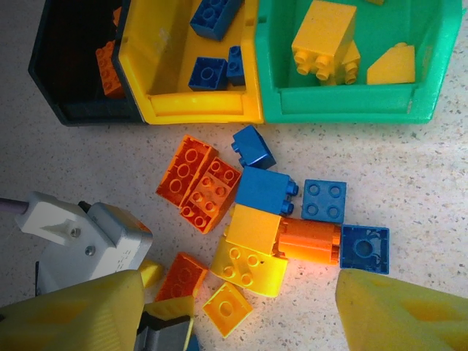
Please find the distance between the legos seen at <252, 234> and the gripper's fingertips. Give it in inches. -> 5.2
